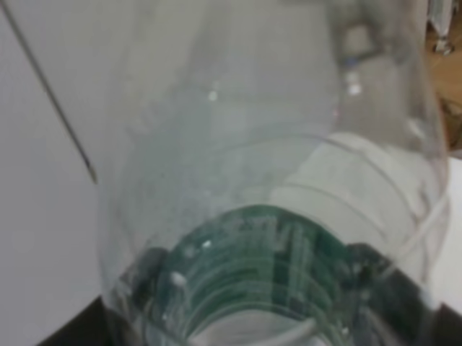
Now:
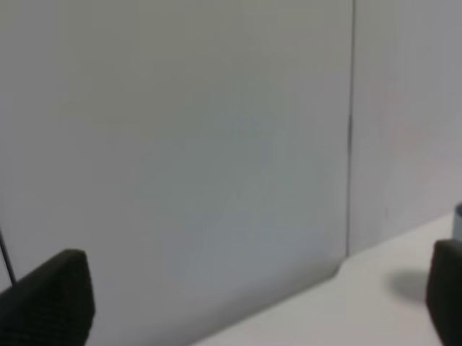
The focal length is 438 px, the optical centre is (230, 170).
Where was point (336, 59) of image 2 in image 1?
[60, 67]
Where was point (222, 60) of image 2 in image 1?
out of view
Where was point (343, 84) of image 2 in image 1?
[93, 98]
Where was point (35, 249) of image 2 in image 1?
out of view
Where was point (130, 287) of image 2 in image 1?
out of view
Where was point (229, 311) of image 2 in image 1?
out of view
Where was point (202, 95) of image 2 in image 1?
out of view
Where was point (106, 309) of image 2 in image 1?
out of view
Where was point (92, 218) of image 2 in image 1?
out of view
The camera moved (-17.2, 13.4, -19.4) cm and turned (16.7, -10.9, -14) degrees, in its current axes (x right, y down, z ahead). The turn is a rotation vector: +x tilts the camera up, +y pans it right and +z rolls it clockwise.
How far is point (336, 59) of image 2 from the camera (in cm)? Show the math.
Match in image 1: (60, 67)
Lens distortion: small
Corrected for the turn = (60, 67) rotated by (-16.7, 10.9, 14) degrees = (166, 172)
Parallax in x = 166 - 336 = -170 px
Pixels from centre = 166 - 230 = -64 px
Depth = (focal length * move right - pixels from centre * move ahead) / parallax = (438 * (-17.2) - (-64) * (-19.4)) / (-170) = (-7533.6 - 1241.6) / (-170) = -8775.2 / (-170) = 51.6 cm
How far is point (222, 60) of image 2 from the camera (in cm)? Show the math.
Match in image 1: out of view, so can't triangulate
Estimated depth ~ 44.9 cm
